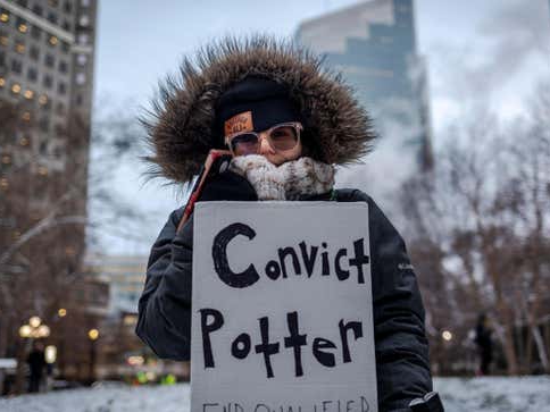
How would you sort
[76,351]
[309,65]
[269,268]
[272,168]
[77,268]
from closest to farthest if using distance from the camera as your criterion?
[269,268]
[272,168]
[309,65]
[77,268]
[76,351]

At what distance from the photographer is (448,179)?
21.7 m

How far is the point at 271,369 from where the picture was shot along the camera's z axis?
1.27m

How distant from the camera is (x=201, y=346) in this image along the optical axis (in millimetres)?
1260

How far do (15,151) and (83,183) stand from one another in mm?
1864

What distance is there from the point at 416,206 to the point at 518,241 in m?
6.35

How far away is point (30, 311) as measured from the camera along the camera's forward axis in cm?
2111

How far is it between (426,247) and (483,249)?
4.21m

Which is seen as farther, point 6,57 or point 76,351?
point 76,351

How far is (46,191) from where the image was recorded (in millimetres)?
17927

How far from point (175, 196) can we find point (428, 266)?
23.0m

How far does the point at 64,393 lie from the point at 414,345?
8240mm

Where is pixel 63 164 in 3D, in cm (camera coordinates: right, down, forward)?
(-581, -115, 1622)

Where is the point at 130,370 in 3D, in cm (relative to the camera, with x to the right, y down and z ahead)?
(-1875, 2133, 7640)

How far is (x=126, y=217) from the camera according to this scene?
14.4 metres

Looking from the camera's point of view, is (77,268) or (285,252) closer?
(285,252)

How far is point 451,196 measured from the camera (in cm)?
2185

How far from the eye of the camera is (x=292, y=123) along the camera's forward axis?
1.83 meters

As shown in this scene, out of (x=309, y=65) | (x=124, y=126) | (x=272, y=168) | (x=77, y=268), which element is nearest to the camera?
(x=272, y=168)

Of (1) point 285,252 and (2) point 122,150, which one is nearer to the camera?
(1) point 285,252

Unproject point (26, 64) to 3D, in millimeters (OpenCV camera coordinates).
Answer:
(-5721, -3275, 13651)

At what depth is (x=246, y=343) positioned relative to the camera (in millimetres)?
1274

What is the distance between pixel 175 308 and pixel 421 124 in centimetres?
8073
